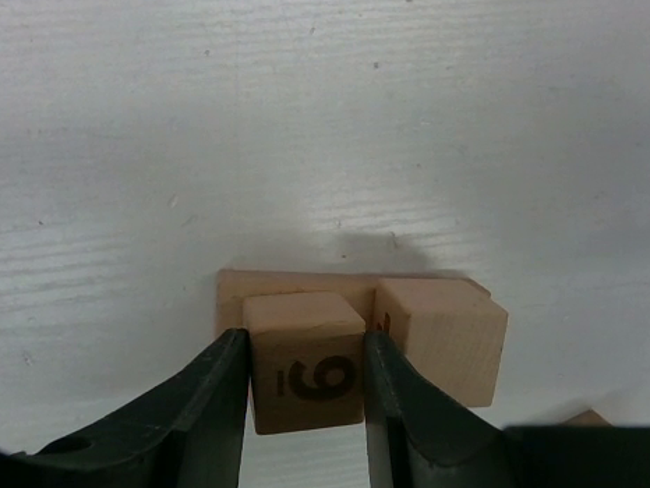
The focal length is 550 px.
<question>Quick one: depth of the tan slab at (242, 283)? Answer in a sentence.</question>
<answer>It's 16.6 centimetres away.</answer>
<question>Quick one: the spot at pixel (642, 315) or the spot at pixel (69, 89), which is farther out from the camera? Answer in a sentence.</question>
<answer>The spot at pixel (642, 315) is the farther one.</answer>
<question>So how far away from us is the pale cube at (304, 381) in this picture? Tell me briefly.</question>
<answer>13.7 centimetres.</answer>
